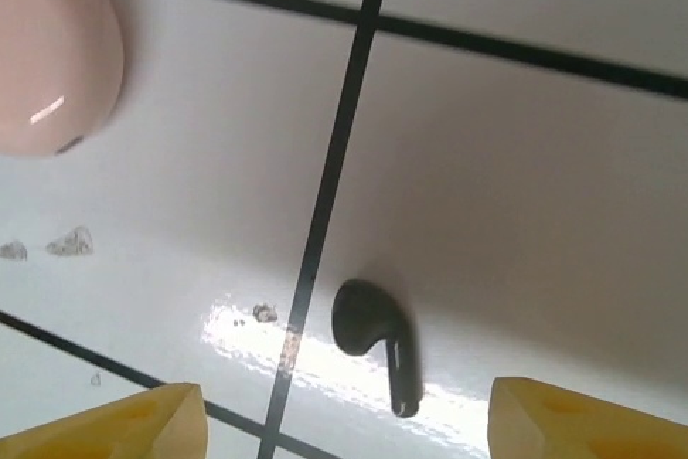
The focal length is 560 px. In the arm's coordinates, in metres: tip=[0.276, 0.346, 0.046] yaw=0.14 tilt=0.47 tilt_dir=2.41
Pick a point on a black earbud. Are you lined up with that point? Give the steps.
Black earbud: at (367, 316)
Spot straight below the gripper: (389, 345)
Error right in the image ≈ -0.004 m
Error up in the image ≈ 0.006 m
Image right, in the arm's axes = (cos(yaw), sin(yaw)) = (cos(0.14), sin(0.14)) = (0.990, 0.140)
Image up, in the arm's axes = (-sin(yaw), cos(yaw)) = (-0.140, 0.990)
Move = error right · image right + error up · image up = -0.004 · (0.990, 0.140) + 0.006 · (-0.140, 0.990) = (-0.005, 0.005) m
Target = tip + move = (0.276, 0.346) + (-0.005, 0.005) = (0.271, 0.351) m
Distance to move = √((-0.005)² + 0.005²) = 0.007 m
Lined up (within 0.02 m)? 0.007 < 0.02, so yes
